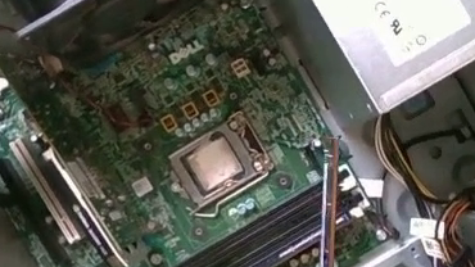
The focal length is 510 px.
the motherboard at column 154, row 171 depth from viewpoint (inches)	15.2
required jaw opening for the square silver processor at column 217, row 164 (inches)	2.7
